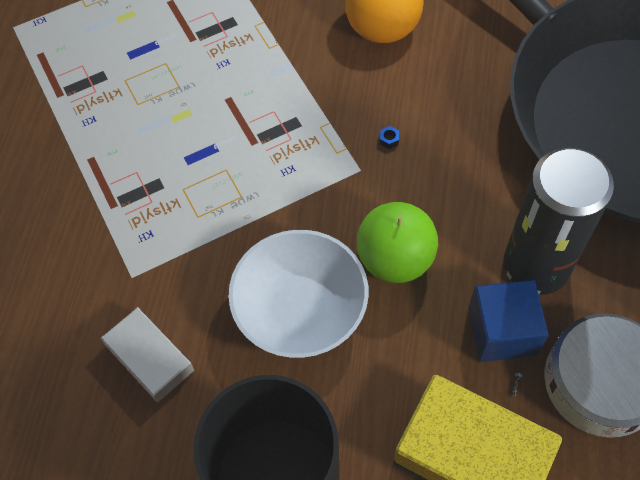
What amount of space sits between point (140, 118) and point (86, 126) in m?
0.048

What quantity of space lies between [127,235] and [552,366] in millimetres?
350

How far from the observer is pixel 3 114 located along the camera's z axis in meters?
0.783

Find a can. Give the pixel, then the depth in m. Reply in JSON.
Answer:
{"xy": [557, 217], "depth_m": 0.580}

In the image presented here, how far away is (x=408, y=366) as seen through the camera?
0.664 meters

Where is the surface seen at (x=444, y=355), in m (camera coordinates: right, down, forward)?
(0.094, 0.088, 0.667)

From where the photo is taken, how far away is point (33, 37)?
2.700 feet

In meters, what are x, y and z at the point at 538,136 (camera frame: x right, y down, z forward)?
(0.187, -0.088, 0.752)

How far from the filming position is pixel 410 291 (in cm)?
69.3

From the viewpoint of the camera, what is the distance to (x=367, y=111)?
77.4 centimetres

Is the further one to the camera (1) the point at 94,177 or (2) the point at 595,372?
(1) the point at 94,177

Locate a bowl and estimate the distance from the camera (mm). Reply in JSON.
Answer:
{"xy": [298, 293], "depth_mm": 690}

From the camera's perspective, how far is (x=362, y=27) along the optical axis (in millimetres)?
775

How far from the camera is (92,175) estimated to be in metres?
0.750

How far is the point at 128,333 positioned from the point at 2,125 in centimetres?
24.8

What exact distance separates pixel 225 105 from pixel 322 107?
0.283ft

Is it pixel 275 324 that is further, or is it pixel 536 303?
pixel 275 324

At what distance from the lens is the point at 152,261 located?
0.711 meters

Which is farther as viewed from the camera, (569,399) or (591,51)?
(591,51)
